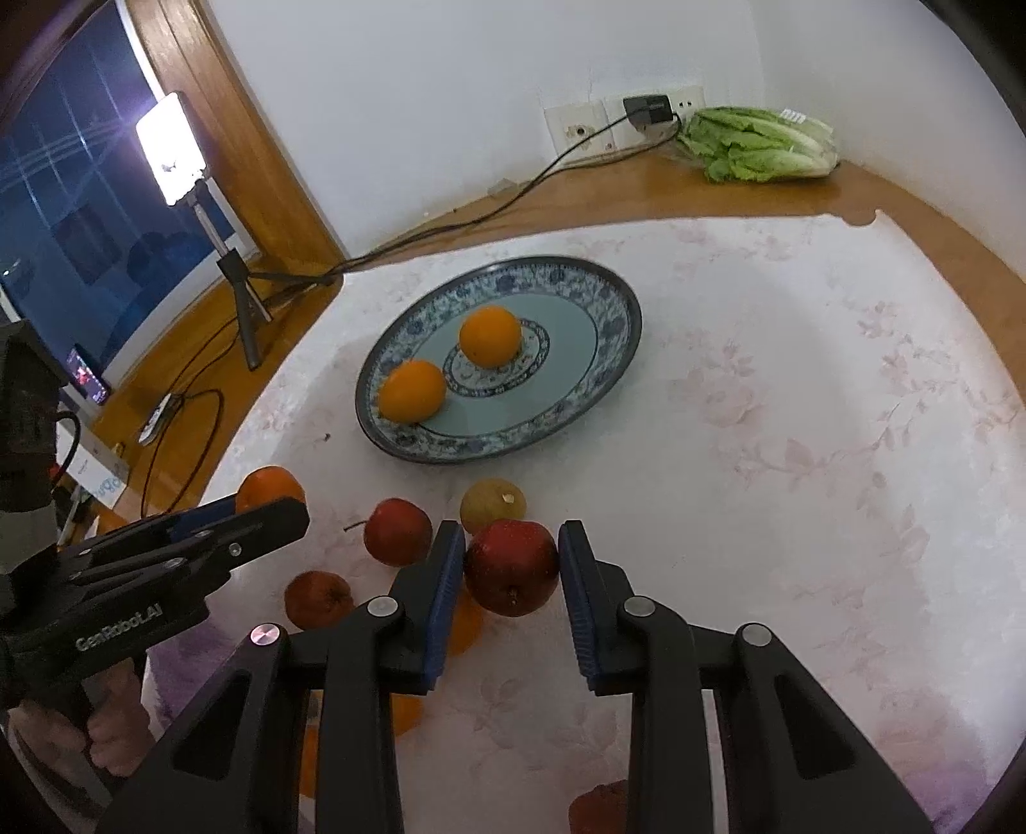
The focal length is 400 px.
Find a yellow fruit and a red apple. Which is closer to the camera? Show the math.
Yellow fruit: pixel (489, 334), depth ≈ 20.8 cm
Red apple: pixel (511, 568), depth ≈ 10.8 cm
Compare the depths: 10.8 < 20.8
Closer to the camera: red apple
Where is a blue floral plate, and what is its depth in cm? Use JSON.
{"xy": [578, 314], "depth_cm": 23.3}
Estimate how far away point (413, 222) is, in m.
0.48
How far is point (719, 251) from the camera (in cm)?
24.0
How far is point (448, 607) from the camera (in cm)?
8.7
